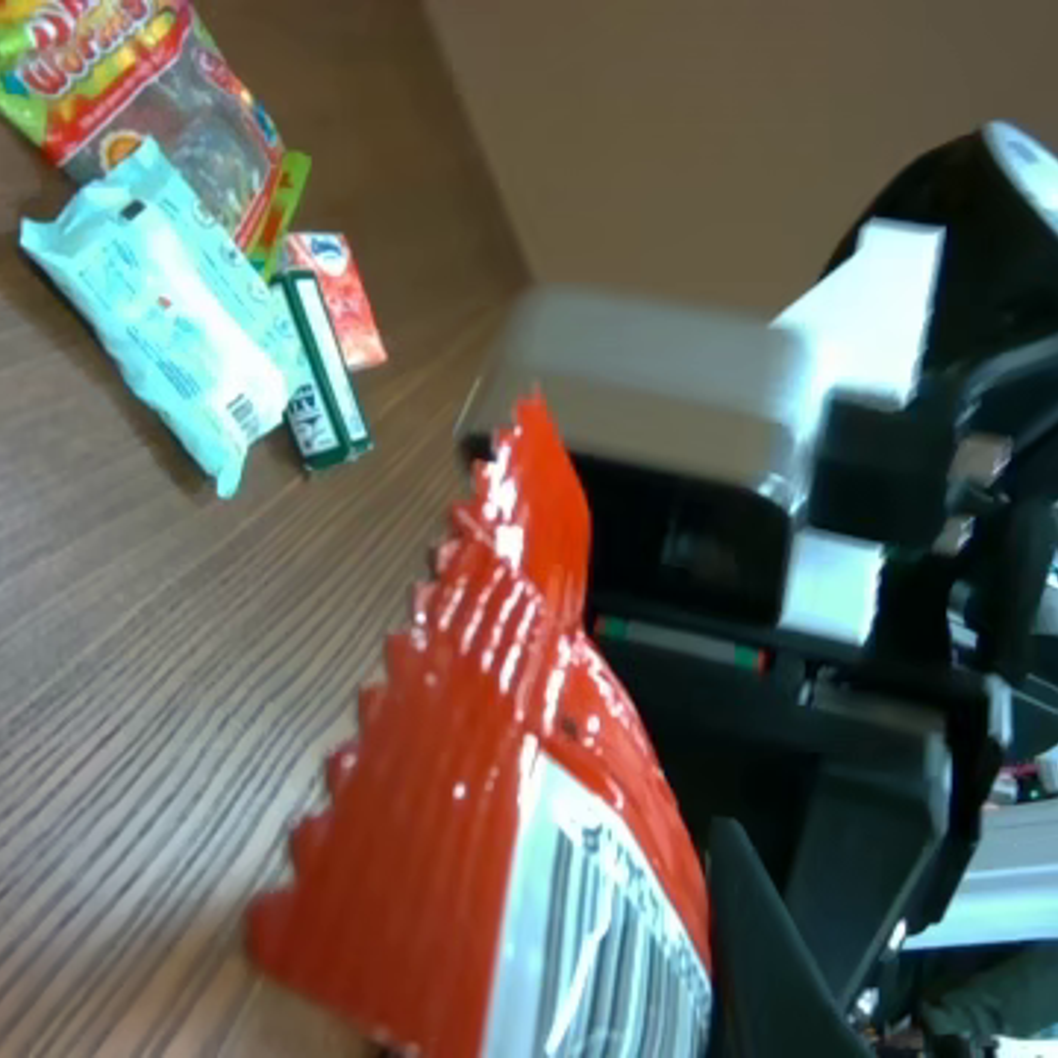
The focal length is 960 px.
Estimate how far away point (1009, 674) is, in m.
0.223
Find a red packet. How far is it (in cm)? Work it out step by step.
Position in the image: (318, 251)
Endpoints: (307, 234), (358, 368)
Span in pixels = sqrt((358 - 307)**2 + (368 - 234)**2) = 143 px
Physical span ~ 7.2 cm
Depth = focal length * physical span / span in pixels = 960 * 7.2 / 143 = 48.3 cm
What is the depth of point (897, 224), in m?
0.197
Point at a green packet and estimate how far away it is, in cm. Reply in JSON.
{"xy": [324, 407], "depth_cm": 46.6}
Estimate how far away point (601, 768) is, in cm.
6.5
